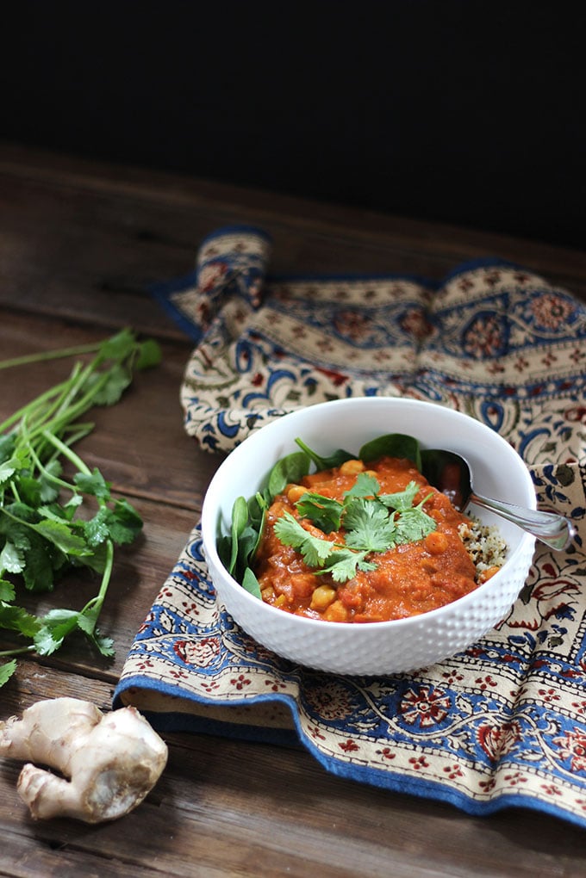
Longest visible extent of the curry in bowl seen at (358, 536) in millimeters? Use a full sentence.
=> The maximum extent of the curry in bowl seen at (358, 536) is roughly 138 millimeters.
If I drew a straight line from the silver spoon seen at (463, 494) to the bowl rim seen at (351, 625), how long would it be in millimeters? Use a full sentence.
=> In the real scene, the silver spoon seen at (463, 494) and the bowl rim seen at (351, 625) are separated by 126 millimeters, point to point.
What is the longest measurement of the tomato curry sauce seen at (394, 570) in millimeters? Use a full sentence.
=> Measured along its longest side, the tomato curry sauce seen at (394, 570) is about 114 millimeters.
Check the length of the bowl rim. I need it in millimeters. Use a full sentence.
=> From one end to the other, the bowl rim is roughly 158 millimeters.
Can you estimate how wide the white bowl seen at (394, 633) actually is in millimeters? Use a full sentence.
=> The white bowl seen at (394, 633) measures 164 millimeters across.
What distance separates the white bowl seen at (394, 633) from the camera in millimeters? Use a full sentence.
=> The photo places the white bowl seen at (394, 633) at a depth of 729 millimeters.
